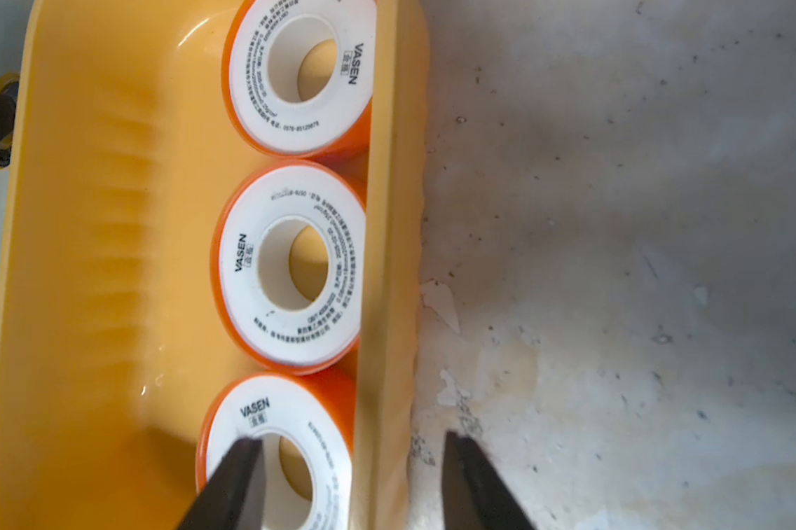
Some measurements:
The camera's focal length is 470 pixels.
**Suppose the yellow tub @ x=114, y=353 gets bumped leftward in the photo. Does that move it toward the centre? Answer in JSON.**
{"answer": "no"}

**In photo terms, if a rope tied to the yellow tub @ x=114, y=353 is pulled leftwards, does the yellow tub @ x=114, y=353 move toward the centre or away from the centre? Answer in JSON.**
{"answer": "away from the centre"}

